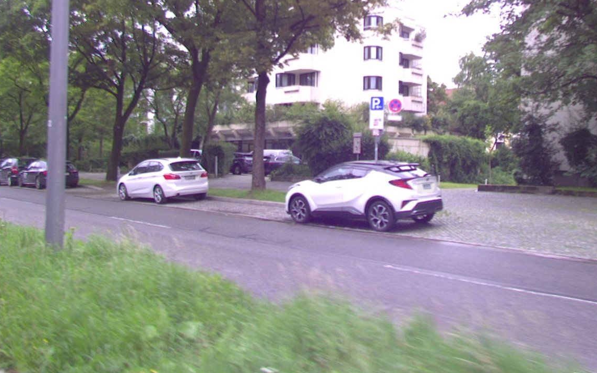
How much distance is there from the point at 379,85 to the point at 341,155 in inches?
945

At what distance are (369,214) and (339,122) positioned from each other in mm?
16805

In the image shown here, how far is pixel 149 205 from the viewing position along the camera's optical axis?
19.0 m

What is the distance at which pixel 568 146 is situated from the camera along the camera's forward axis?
878 inches

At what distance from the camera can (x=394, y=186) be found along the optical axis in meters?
11.2

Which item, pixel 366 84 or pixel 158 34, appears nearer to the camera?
pixel 158 34

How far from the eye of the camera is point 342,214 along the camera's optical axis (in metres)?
12.3

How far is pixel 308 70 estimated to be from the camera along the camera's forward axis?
149ft

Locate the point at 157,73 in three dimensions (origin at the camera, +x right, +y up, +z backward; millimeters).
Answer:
(-7877, 6187, -29866)

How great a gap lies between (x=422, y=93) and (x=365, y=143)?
109ft

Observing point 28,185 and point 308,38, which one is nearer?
point 308,38

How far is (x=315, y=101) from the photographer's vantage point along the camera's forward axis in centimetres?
4591

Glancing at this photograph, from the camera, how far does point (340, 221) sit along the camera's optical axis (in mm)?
13311

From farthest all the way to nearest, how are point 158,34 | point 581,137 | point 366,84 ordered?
point 366,84, point 158,34, point 581,137

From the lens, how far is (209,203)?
1902 centimetres

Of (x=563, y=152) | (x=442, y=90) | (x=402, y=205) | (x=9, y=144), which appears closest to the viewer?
(x=402, y=205)

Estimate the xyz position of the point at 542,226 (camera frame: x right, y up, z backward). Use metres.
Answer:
(5.47, -0.89, -11.26)

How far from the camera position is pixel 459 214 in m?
13.5

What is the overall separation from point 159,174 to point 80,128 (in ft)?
108

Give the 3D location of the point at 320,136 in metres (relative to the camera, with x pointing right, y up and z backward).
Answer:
(1.22, 2.59, -27.65)

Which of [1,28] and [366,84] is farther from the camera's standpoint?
[366,84]

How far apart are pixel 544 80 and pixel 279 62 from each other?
9.79 m

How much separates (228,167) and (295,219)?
23.6 metres
